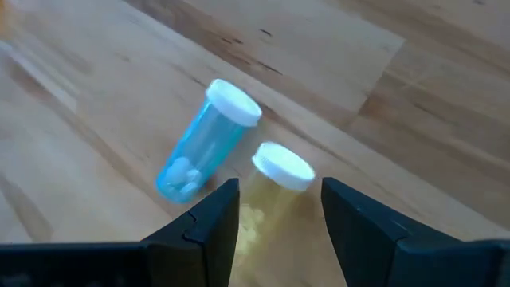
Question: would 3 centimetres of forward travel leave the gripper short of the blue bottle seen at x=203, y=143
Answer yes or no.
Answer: no

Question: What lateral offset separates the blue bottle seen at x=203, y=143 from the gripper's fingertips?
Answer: left by 0.037 metres

